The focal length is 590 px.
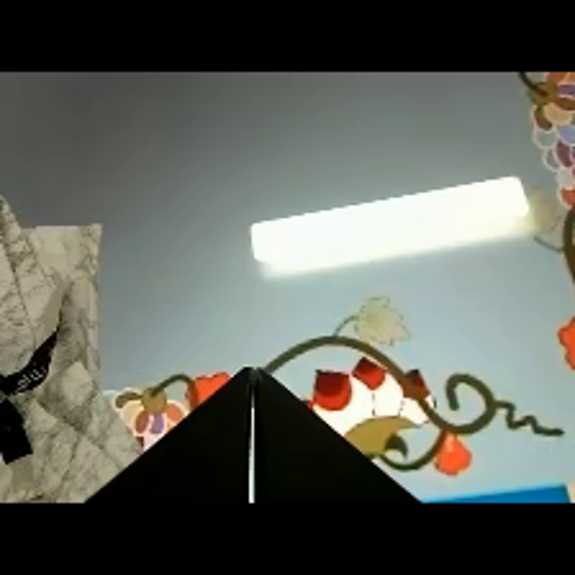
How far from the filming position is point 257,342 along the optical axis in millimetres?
444

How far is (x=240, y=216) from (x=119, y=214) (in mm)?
104

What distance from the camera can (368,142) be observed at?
1.540 feet

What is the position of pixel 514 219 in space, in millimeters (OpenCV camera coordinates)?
(194, -73, 431)

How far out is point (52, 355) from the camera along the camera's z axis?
46.9 centimetres

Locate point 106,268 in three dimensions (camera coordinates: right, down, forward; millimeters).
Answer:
(-117, -42, 484)

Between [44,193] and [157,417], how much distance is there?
224 mm

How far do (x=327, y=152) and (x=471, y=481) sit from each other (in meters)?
0.269

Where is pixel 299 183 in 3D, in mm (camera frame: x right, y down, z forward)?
(40, -109, 471)

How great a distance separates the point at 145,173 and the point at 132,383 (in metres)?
0.180

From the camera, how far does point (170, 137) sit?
50.5cm

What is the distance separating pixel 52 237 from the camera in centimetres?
49.5

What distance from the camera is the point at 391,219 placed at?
0.449m

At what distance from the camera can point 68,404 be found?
458mm

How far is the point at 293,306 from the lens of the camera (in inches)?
17.54

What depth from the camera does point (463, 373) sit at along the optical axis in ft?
1.343

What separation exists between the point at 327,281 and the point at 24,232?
0.259m

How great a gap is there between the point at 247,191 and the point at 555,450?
0.957 ft

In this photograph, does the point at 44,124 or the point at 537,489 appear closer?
the point at 537,489
